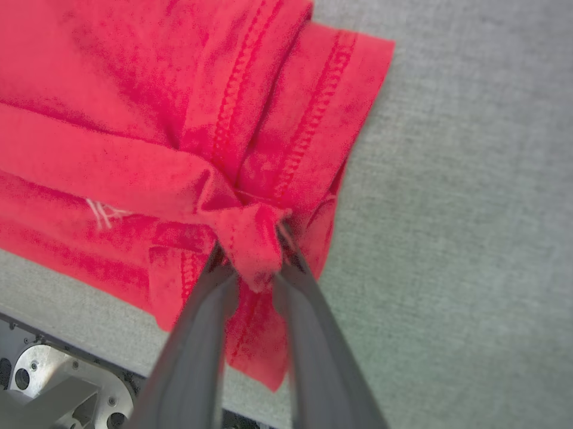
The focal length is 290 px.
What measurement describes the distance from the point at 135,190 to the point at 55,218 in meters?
0.048

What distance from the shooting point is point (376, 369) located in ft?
0.387

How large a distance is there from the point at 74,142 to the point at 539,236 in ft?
0.567

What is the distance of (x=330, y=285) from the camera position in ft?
0.372

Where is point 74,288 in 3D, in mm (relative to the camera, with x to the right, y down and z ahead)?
(-104, 37, 131)

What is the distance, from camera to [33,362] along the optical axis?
12.04 inches

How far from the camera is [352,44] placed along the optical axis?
98mm

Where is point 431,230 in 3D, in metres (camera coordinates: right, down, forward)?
(0.051, 0.005, 0.109)

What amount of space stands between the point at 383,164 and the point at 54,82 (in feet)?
0.442

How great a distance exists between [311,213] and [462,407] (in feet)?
0.316

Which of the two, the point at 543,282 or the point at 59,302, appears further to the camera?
the point at 59,302

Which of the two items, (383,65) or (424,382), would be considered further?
(424,382)

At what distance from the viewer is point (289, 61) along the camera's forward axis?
10.1cm

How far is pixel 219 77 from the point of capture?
0.099 m

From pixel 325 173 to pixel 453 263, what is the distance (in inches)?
2.16

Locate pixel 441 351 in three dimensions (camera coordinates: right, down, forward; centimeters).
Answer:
(5.7, 5.1, 11.4)

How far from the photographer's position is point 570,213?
106mm

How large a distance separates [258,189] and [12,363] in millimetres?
442

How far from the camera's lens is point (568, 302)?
0.351 ft

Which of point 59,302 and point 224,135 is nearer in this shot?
point 224,135

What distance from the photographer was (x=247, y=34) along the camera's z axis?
3.75 inches
